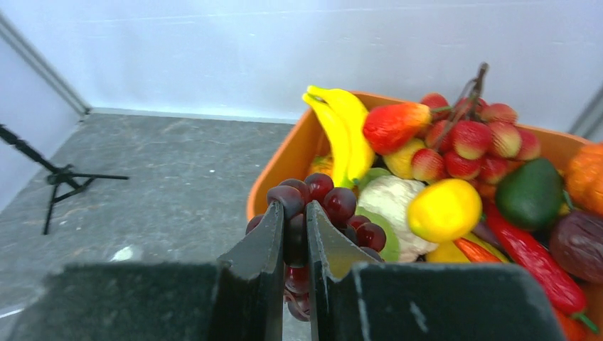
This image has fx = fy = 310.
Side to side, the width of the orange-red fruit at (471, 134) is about 3.8 cm.
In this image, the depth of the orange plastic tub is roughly 45.8 cm.
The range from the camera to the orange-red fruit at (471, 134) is 30.3 cm.
